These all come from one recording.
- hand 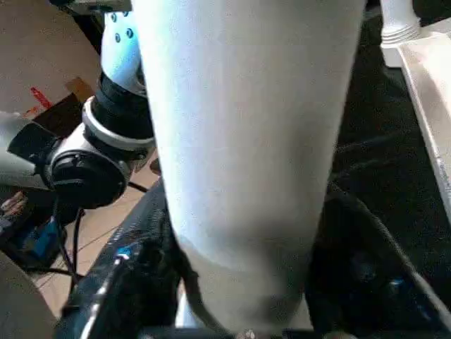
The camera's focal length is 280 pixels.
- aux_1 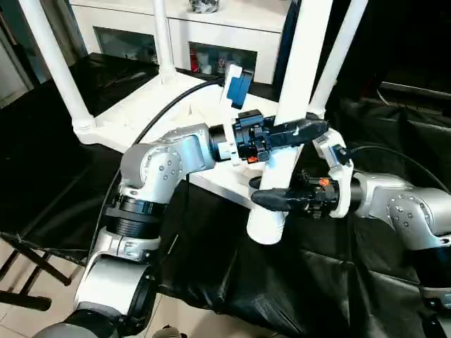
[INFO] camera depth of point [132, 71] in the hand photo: 21.7 cm
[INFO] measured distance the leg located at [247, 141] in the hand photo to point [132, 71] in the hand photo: 19.7 cm
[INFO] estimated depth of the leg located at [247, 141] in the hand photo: 5.1 cm
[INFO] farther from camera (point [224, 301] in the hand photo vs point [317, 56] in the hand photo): point [224, 301] in the hand photo
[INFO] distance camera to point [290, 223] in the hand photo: 6.3 cm
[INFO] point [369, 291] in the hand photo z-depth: 6.4 cm
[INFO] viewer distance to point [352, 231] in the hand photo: 7.1 cm
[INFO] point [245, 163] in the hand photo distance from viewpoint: 5.3 cm
